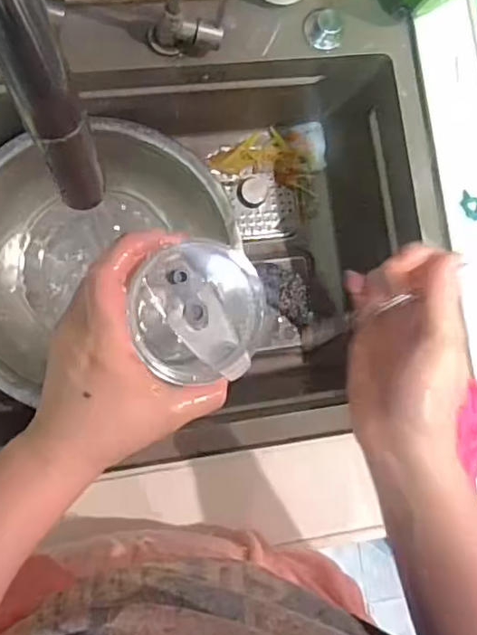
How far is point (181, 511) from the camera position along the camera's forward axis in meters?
0.56

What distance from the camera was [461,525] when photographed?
1.236 ft

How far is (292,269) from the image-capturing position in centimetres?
78.9

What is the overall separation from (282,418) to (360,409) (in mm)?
198

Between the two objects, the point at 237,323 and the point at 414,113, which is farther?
the point at 414,113

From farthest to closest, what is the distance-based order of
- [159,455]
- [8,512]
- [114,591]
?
[159,455] > [114,591] > [8,512]

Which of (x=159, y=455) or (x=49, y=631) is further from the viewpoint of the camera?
(x=159, y=455)

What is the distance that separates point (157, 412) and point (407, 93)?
45.8 centimetres

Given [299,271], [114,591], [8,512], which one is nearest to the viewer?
[8,512]

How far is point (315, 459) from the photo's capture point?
0.61 metres

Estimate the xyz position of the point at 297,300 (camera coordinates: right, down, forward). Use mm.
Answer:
(76, -24, 784)

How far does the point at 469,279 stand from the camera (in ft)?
2.01

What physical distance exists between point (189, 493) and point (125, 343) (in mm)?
274

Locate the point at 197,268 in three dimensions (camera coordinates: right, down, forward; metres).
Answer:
(-0.025, -0.031, 0.361)

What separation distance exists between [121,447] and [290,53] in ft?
1.59

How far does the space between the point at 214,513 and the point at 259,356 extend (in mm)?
276

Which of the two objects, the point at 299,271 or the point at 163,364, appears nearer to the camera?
the point at 163,364

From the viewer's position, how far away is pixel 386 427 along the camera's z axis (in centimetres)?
37.9

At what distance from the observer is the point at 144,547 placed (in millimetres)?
440

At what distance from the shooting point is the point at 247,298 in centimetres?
37.2

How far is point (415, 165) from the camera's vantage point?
618mm

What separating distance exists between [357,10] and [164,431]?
522 mm

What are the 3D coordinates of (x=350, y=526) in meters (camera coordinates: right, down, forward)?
(0.102, 0.189, 0.585)
